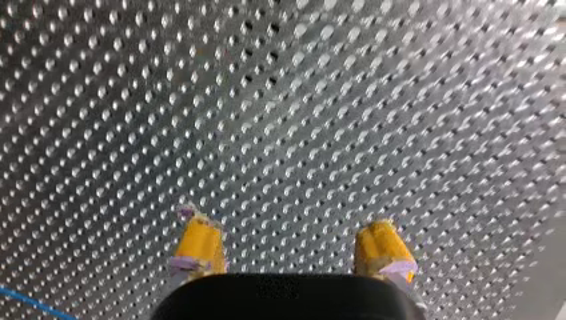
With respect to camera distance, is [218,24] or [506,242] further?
[506,242]

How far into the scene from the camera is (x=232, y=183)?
37.0 cm

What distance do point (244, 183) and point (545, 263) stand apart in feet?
0.98

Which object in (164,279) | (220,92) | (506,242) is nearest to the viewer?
(220,92)

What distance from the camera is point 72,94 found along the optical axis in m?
0.34

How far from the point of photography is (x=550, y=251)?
0.38m

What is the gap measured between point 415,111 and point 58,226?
1.194 ft

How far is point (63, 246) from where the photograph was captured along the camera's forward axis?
426 millimetres

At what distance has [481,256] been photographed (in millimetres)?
390

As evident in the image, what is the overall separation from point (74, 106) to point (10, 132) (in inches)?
2.87

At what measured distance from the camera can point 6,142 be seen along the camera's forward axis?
0.37 m

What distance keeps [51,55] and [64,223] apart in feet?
0.57

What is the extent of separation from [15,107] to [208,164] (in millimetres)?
172

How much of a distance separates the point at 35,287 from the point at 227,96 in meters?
0.34

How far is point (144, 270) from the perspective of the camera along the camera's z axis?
0.43 metres

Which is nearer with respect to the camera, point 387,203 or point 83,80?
point 83,80

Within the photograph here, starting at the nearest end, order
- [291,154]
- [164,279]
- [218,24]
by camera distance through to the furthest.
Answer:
[218,24] < [291,154] < [164,279]

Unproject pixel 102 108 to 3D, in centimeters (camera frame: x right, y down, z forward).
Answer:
(-15.5, -5.3, 34.3)

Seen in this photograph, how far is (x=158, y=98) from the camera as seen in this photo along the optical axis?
0.33m

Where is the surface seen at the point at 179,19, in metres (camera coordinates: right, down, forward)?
(-0.078, -0.113, 0.301)

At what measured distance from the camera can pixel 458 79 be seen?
30.7cm

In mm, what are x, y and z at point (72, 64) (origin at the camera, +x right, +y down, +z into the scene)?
(-170, -86, 325)

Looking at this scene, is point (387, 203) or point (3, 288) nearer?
point (387, 203)
